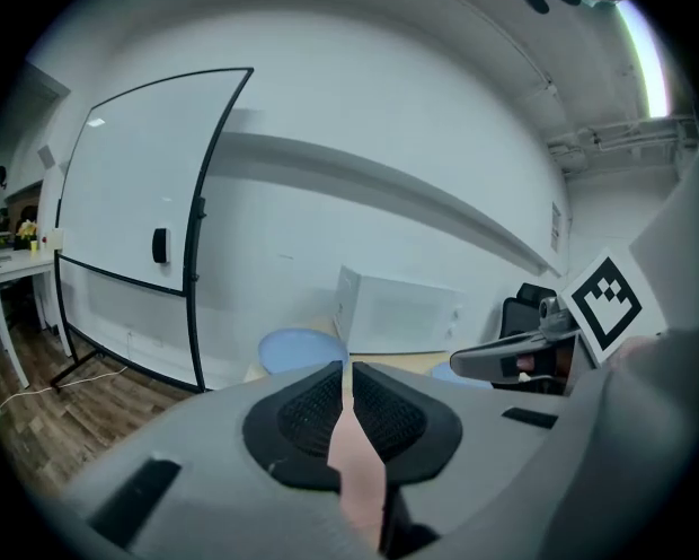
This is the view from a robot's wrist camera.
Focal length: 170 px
Camera distance of pixel (428, 318)?
21.1 inches
How far would I have to move to get from pixel (292, 350) to pixel (488, 264) in a straight line?
58.4 inches
Please compare pixel (488, 264) and pixel (440, 193) and say which is nearer to the camera.
Pixel (440, 193)
At what distance from the camera does pixel (292, 350) appear?
18.0 inches
How much distance separates the camera from pixel (279, 246)?
30.8 inches
